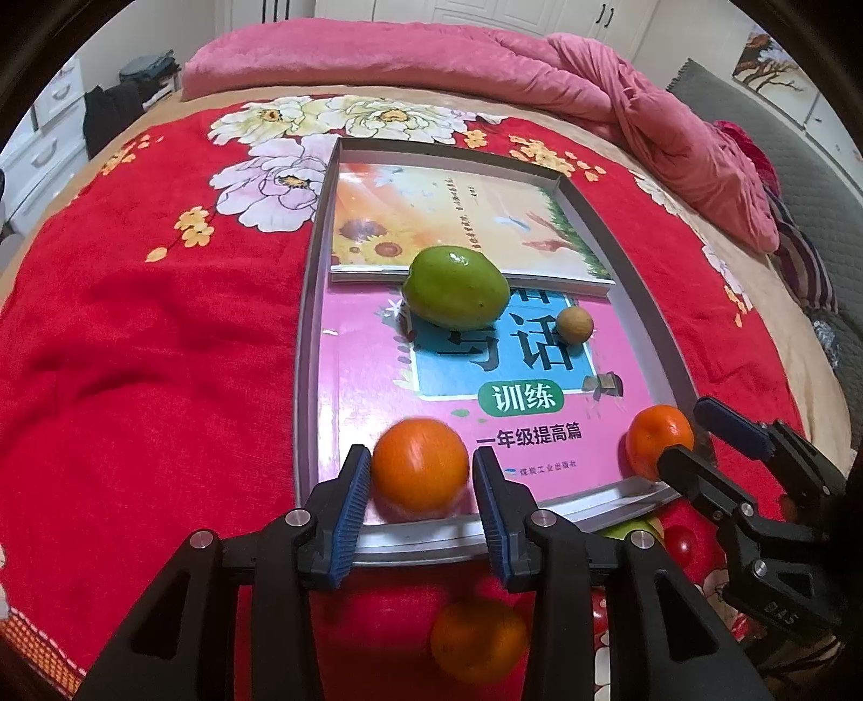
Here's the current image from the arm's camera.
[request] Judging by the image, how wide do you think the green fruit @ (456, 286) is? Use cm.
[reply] 5.2 cm
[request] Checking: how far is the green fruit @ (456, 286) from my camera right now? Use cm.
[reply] 15.2 cm
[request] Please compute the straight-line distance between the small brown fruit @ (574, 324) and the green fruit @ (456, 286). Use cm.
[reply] 7.9 cm
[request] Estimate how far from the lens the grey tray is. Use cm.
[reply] 13.0 cm
